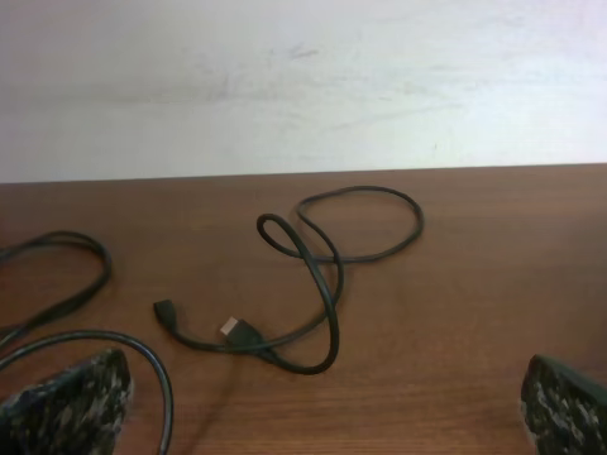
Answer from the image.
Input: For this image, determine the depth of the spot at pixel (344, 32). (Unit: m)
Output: 0.525
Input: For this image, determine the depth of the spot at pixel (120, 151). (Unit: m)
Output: 0.633
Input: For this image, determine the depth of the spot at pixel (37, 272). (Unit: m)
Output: 0.449
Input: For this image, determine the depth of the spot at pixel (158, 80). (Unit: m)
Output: 0.576
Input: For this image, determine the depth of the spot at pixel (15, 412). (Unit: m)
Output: 0.066
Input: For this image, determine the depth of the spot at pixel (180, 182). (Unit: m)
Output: 0.629
